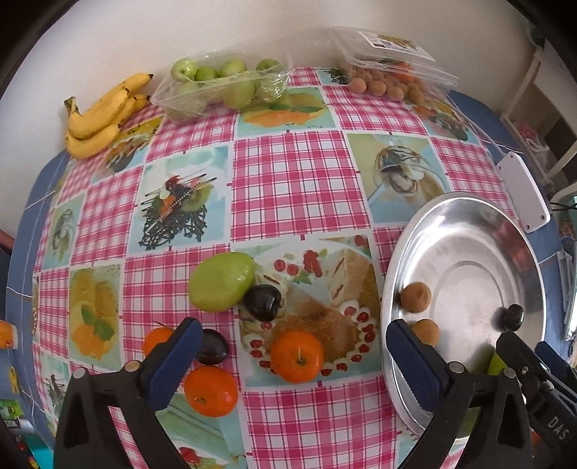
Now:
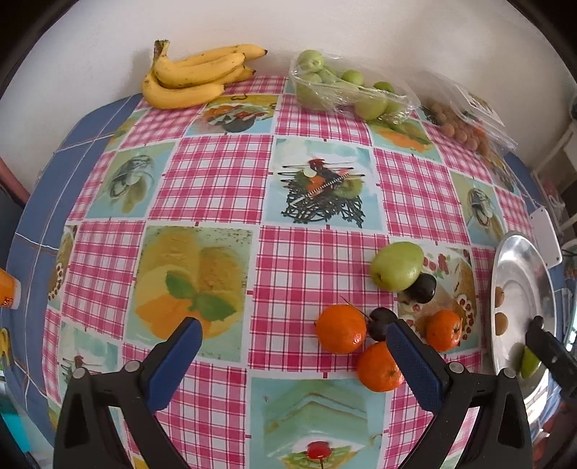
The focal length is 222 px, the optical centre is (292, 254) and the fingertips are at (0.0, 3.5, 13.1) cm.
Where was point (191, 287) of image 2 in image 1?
[93, 316]
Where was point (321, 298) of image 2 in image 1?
[164, 319]
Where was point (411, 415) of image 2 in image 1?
[278, 443]
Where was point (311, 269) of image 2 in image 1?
[156, 292]
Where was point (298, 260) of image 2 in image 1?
[147, 285]
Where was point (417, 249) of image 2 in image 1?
[243, 256]
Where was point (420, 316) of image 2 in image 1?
[272, 335]
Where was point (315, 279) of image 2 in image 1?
[159, 302]
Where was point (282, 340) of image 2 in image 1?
[142, 356]
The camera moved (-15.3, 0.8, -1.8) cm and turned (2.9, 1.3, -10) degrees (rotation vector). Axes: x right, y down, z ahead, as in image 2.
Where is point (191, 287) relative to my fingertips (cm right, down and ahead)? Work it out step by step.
Match in image 1: (93, 316)
Lens distortion: too large to triangulate
Estimated depth ≈ 17.8 cm
Right of the camera ≈ -8.8 cm
Down from the camera ≈ 2.9 cm
From the fingertips = (right, down, depth) - fingertips = (-8.8, 2.9, 17.8) - (0.0, 3.5, 13.1) = (-8.8, -0.6, 4.7) cm
Between the fingers? no
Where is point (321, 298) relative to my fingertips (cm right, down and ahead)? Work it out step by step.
Match in image 1: (164, 319)
Lens distortion: too large to triangulate
Estimated depth ≈ 18.2 cm
Right of the camera ≈ 2.5 cm
Down from the camera ≈ 3.7 cm
From the fingertips = (right, down, depth) - fingertips = (2.5, 3.7, 18.2) - (0.0, 3.5, 13.1) = (2.5, 0.2, 5.1) cm
Between the fingers? no
